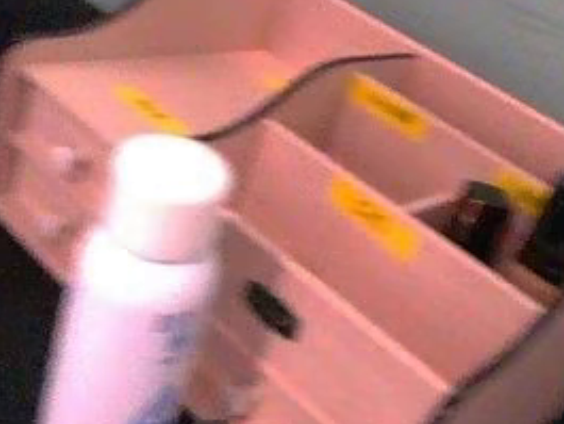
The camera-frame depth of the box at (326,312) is 31 cm.
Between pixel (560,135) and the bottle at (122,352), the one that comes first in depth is the bottle at (122,352).
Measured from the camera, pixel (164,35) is 48 cm away.
